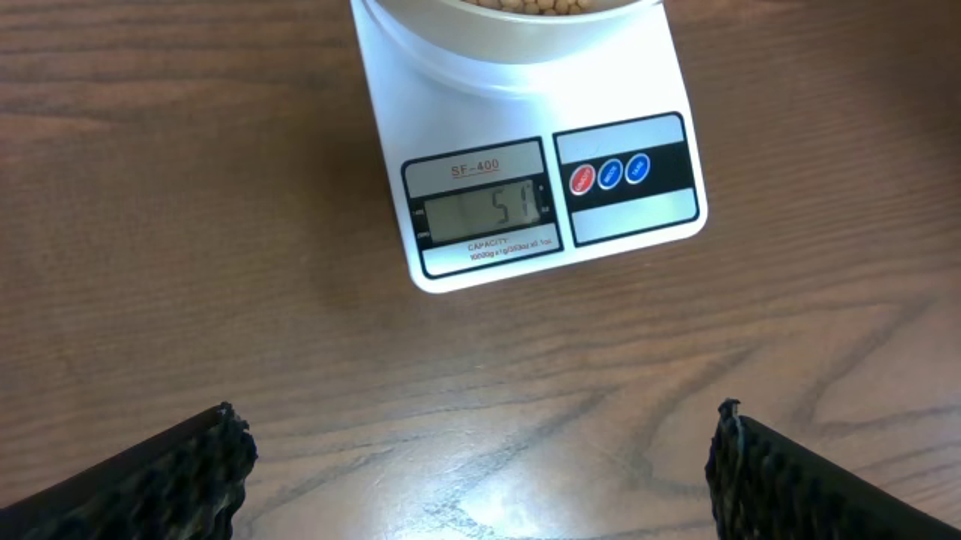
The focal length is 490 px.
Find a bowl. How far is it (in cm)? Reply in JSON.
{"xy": [488, 35], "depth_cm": 16.4}
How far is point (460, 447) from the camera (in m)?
0.234
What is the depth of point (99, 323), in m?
0.220
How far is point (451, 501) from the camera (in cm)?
23.1
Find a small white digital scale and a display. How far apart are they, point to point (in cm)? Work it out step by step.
Small white digital scale: at (542, 158), depth ≈ 23.0 cm
Display: at (491, 209), depth ≈ 22.6 cm
Gap in the image plane ≈ 3.4 cm
Depth gap = 23.0 − 22.6 = 0.4 cm
Total distance = √(gap in the image plane² + depth gap²) = √(3.4² + 0.4²) = 3.4 cm
